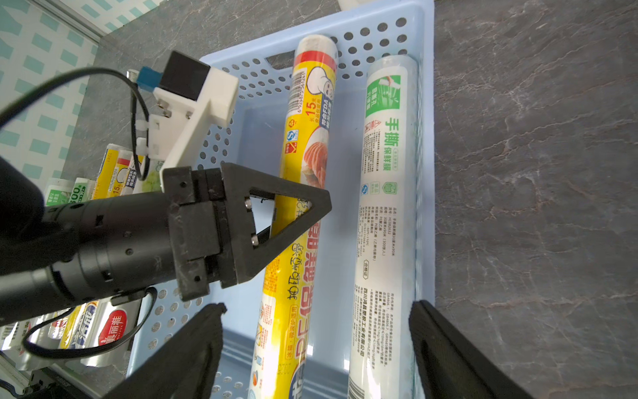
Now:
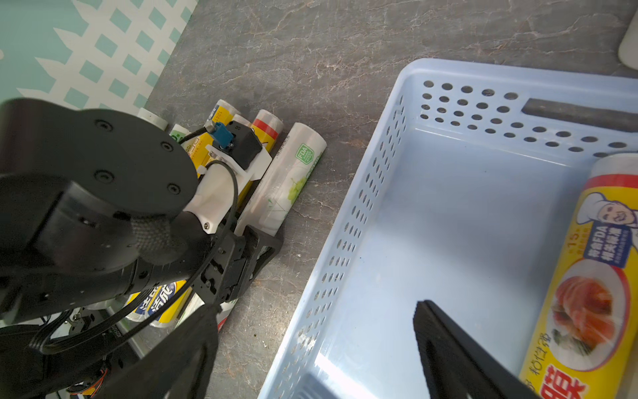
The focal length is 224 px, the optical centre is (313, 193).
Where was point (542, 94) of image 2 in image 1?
[266, 53]
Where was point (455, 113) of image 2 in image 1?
[250, 86]
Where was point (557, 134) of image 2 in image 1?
hidden
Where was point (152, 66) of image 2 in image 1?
[62, 141]
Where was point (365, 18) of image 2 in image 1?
[206, 44]
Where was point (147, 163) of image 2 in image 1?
out of view
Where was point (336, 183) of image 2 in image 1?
hidden
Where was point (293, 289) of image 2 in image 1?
hidden
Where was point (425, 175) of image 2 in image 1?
[257, 138]
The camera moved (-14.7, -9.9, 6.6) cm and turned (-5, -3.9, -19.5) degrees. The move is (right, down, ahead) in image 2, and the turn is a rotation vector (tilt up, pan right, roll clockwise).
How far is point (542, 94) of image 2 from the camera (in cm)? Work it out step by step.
Same point in image 1: (266, 53)
Lens distortion: small, but non-square pixels can throw off triangulation
Depth ≈ 16.1 cm
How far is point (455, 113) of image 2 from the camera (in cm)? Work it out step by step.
Same point in image 1: (250, 86)
Lens distortion: small, but non-square pixels can throw off triangulation
Depth ≈ 21.5 cm
